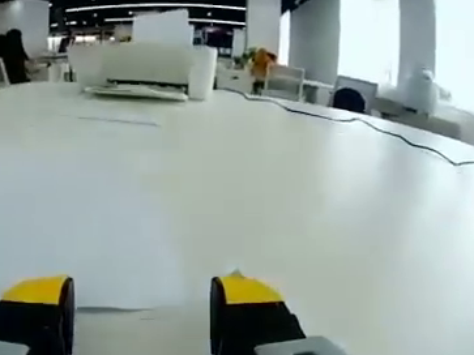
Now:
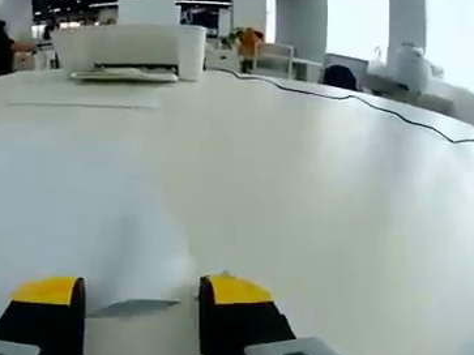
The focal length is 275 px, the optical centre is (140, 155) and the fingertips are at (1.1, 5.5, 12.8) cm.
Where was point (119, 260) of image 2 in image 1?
[119, 264]
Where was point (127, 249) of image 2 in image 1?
[128, 255]
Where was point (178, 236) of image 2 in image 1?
[179, 247]
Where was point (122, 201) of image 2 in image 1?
[130, 211]
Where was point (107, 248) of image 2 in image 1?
[109, 253]
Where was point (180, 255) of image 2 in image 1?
[179, 264]
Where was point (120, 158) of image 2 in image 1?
[131, 171]
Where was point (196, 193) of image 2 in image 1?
[199, 208]
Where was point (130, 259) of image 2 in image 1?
[130, 264]
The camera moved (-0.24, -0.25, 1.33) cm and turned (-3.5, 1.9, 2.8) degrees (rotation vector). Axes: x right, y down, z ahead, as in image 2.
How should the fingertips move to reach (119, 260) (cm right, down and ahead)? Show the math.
Match in image 1: (119, 264)
Lens distortion: small
Without the rotation = (119, 264) rotated by (3.5, -1.9, -2.8) degrees = (115, 246)
Shift in y = 246 - 260 = -14 px
Pixels from centre = 246 - 155 = 91 px
Depth = (focal length * move down - pixels from centre * move ahead) / shift = (275 * (-0.25) - 91 * 1.33) / (-14) = (-68.75 - 121.03) / (-14) = -189.78 / (-14) = 13.6 cm
Right of the camera: about -1.1 cm
Down from the camera: about 5.5 cm
Offset = (right, down, depth) - fingertips = (-1.1, 5.5, 13.6) - (1.1, 5.5, 12.8) = (-2.2, 0.0, 0.8) cm
Between the fingers? maybe
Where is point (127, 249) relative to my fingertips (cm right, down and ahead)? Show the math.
Match in image 1: (128, 255)
Lens distortion: small
Without the rotation = (128, 255) rotated by (3.5, -1.9, -2.8) degrees = (124, 237)
Shift in y = 237 - 249 = -12 px
Pixels from centre = 237 - 155 = 82 px
Depth = (focal length * move down - pixels from centre * move ahead) / shift = (275 * (-0.25) - 82 * 1.33) / (-12) = (-68.75 - 109.06) / (-12) = -177.81 / (-12) = 14.8 cm
Right of the camera: about -0.8 cm
Down from the camera: about 5.3 cm
Offset = (right, down, depth) - fingertips = (-0.8, 5.3, 14.8) - (1.1, 5.5, 12.8) = (-1.9, -0.2, 2.0) cm
Between the fingers? no
